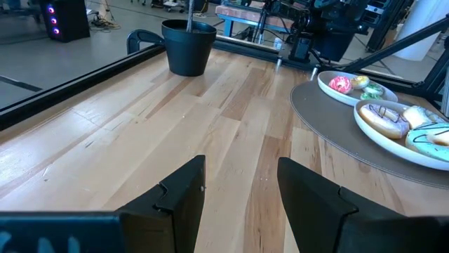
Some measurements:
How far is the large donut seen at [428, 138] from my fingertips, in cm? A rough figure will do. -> roughly 40 cm
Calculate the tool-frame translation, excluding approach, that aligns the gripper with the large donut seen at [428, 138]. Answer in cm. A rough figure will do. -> 31 cm to the right, then 8 cm down
